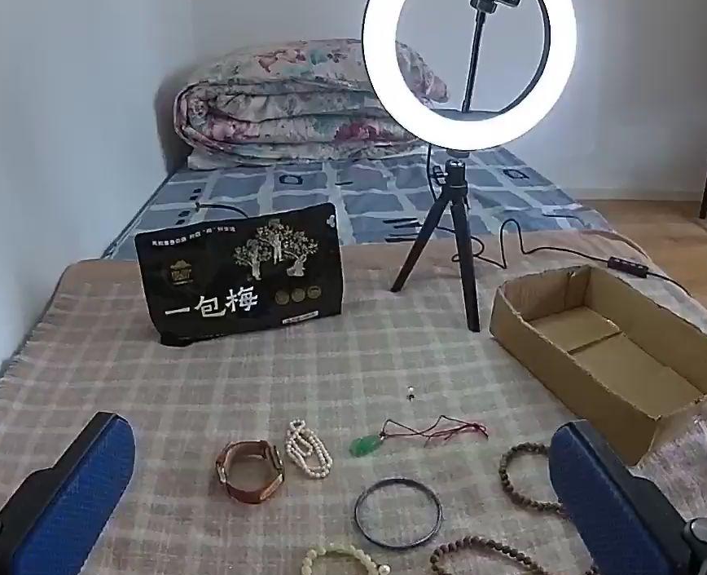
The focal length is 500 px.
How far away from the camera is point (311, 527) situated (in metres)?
0.362

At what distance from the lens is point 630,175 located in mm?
1970

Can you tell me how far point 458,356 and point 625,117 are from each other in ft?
6.057

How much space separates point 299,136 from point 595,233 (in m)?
0.808

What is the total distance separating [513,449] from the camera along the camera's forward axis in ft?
1.375

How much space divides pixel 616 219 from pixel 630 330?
148.2 centimetres

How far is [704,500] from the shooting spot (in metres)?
0.338

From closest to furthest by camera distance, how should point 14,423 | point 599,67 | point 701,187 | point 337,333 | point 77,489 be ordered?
1. point 77,489
2. point 14,423
3. point 337,333
4. point 599,67
5. point 701,187

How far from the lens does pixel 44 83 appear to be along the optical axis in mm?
619

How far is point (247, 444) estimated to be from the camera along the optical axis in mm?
419

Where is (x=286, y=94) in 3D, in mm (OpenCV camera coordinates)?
(-175, -510, 1253)

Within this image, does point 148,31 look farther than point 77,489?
Yes

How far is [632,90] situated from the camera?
1.784m

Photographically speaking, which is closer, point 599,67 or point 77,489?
point 77,489

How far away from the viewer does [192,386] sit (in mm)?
512

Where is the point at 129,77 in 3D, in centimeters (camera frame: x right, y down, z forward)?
(-50.5, -47.4, 98.7)

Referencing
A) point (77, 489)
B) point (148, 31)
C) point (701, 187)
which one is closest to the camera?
point (77, 489)

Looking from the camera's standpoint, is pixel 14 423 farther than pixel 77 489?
Yes

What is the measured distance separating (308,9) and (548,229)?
4.016ft

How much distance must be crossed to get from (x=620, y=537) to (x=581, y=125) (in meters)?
2.122

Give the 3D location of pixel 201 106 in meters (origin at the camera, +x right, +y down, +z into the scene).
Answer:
(-0.395, -0.473, 1.214)

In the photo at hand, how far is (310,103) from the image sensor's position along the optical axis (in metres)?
1.275

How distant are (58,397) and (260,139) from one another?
0.966 metres
